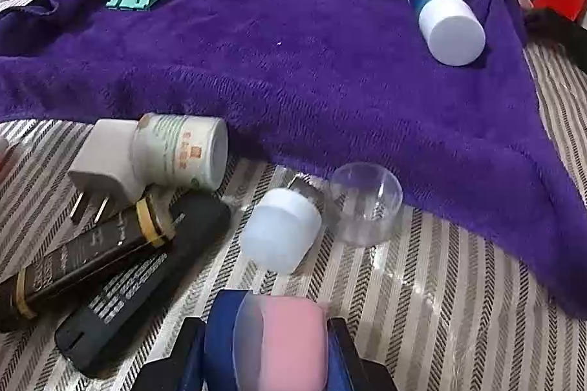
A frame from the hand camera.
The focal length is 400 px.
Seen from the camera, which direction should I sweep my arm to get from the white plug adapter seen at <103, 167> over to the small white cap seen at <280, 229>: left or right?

right

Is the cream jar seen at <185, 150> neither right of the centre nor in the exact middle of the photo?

yes

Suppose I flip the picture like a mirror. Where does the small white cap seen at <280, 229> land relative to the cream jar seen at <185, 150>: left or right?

left

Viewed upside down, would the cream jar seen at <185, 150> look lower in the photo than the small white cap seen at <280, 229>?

yes

